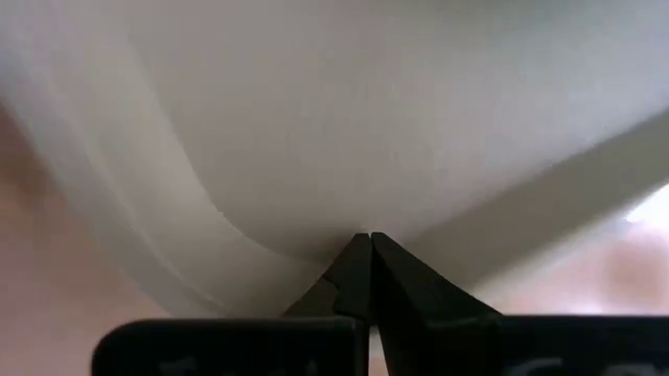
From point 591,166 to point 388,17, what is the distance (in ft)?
0.303

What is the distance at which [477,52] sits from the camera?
105 millimetres

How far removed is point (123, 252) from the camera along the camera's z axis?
9.6cm

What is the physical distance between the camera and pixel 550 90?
0.372 ft

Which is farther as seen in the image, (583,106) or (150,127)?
(583,106)

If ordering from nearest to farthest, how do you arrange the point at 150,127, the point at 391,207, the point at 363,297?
the point at 363,297, the point at 150,127, the point at 391,207

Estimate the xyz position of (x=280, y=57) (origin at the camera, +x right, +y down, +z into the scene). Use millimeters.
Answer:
(-17, -36, 94)

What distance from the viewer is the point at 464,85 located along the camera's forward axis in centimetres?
10.7

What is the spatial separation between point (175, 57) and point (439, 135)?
80 mm

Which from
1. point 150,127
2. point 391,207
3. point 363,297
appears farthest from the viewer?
point 391,207

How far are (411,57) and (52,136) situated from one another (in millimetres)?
99

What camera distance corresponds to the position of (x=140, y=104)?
8.9 centimetres

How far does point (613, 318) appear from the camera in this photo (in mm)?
36

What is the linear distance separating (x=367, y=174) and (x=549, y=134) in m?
0.067

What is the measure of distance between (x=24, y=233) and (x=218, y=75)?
67 mm

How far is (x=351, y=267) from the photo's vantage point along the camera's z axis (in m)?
0.078

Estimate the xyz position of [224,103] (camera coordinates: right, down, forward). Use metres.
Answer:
(-0.032, -0.023, 0.093)

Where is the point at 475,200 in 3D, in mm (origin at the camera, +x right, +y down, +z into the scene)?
(46, 4, 116)

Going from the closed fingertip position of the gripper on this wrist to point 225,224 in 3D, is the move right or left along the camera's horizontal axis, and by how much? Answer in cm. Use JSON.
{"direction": "left", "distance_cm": 4.6}

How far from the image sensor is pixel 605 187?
12.6 centimetres

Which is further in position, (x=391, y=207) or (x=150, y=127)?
(x=391, y=207)

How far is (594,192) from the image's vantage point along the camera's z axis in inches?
4.94

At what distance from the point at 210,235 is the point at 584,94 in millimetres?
133

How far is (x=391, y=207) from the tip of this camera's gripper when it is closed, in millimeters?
14

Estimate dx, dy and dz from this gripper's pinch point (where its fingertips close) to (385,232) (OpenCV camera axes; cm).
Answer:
(0.4, -0.4, 0.4)

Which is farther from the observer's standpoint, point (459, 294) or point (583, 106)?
point (583, 106)

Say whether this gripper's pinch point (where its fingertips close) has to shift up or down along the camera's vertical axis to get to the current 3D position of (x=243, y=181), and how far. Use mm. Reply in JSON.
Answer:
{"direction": "up", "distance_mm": 20}
